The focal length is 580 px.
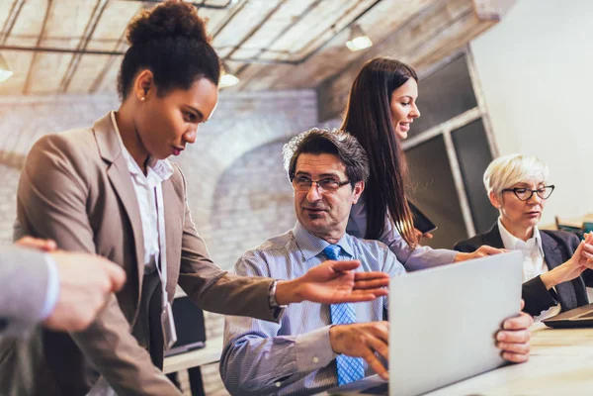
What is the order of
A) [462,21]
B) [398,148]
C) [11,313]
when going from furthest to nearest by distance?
1. [462,21]
2. [398,148]
3. [11,313]

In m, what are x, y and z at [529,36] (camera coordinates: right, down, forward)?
(1.66, -1.15, 4.11)

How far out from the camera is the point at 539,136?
4113 mm

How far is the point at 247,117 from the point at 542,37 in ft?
10.5

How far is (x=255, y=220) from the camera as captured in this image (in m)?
6.56

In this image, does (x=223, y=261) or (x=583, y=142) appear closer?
(x=583, y=142)

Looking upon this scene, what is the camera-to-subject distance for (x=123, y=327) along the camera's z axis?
1021 millimetres

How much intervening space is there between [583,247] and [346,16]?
10.6 feet

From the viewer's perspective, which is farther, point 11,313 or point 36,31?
point 36,31

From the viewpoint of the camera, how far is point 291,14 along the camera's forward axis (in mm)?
4523

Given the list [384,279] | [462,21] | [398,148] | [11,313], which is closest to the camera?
[11,313]

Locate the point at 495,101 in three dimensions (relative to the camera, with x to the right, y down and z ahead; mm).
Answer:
(1559, -755, 4508)

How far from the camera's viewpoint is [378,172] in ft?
6.70

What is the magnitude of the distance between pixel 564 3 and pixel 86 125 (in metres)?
4.19

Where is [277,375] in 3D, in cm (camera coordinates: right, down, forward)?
(-4, 41, 133)

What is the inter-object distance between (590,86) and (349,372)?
305cm

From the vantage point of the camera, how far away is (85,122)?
548 centimetres

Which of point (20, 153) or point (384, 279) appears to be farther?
point (20, 153)

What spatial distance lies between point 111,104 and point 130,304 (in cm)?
485

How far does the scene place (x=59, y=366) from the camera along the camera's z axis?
1079mm

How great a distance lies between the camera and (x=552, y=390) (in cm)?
104

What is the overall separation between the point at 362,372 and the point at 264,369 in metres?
0.29

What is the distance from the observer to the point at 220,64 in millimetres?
1304
